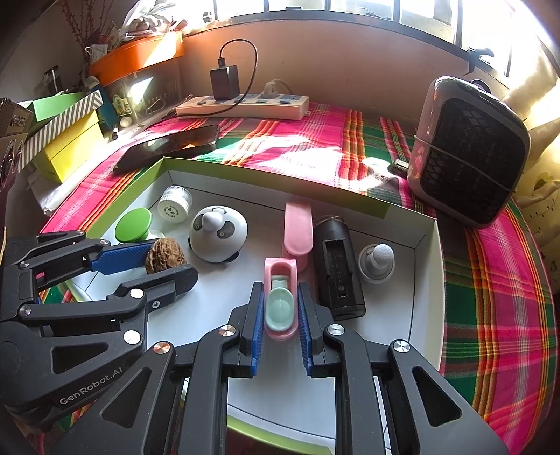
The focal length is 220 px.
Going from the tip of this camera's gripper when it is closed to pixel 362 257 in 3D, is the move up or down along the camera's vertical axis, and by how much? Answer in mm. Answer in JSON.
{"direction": "up", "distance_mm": 22}

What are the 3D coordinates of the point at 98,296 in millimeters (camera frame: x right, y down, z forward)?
(-146, 50, 124)

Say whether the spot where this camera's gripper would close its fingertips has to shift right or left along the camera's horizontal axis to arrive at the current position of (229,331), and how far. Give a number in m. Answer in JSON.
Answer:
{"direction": "left", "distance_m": 0.021}

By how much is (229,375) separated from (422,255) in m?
0.14

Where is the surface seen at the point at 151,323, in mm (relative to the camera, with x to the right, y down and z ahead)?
(-84, 59, 116)

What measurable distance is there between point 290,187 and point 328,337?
0.11 metres

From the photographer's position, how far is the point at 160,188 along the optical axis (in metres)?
0.19

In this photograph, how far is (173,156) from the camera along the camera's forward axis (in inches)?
9.47

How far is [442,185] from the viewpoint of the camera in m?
0.15

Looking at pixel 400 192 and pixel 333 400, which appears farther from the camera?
pixel 400 192

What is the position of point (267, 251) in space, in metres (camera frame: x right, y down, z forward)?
(-0.008, 0.011, 0.151)

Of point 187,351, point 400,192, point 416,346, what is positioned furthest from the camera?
point 400,192

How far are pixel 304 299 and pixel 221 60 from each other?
0.41m

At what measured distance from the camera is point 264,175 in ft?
0.51

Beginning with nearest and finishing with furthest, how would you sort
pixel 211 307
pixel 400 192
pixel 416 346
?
pixel 416 346, pixel 211 307, pixel 400 192

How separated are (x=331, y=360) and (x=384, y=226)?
109mm

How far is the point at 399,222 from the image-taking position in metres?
0.14

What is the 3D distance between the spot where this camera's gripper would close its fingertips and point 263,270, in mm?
21

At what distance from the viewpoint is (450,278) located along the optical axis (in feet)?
0.43

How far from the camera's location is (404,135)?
29.8 cm

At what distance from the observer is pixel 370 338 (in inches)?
4.27

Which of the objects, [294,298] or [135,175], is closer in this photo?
[294,298]

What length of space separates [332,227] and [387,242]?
0.05 m

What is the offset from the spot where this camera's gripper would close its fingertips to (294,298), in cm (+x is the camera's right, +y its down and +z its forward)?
(0.7, -0.4, -2.2)

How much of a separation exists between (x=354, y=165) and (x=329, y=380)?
20.6cm

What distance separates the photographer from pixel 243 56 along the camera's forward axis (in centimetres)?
37.5
